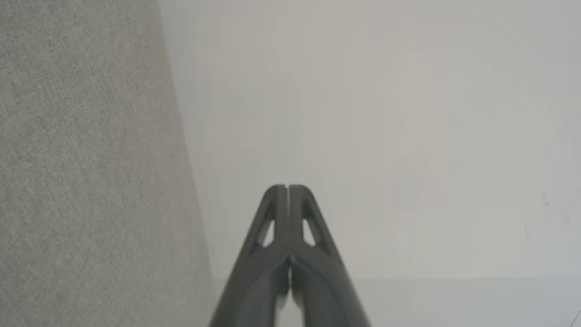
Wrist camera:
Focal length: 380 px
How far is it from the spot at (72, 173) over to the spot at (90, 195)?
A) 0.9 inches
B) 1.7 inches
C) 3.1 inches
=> A
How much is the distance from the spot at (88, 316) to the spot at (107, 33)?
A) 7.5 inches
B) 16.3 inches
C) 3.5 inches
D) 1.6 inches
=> A
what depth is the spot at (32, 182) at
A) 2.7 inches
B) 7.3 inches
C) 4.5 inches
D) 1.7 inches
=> B
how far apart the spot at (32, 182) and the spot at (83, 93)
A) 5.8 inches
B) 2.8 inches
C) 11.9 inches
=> B
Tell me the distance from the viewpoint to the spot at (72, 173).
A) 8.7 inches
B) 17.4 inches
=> A
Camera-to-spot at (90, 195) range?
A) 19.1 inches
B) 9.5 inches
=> B
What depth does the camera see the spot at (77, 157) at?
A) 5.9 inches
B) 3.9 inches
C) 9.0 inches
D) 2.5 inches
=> C
